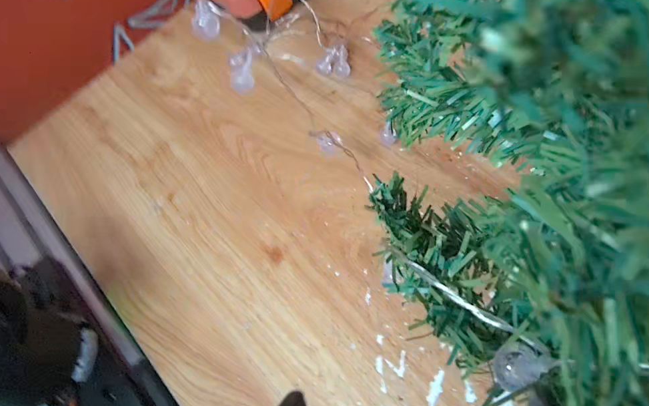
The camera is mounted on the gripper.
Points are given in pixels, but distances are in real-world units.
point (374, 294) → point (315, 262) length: 0.06 m
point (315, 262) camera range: 0.39 m
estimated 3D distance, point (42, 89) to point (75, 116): 0.08 m
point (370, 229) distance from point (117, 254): 0.24 m
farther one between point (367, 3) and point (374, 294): Point (367, 3)
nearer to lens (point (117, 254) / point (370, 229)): Point (370, 229)
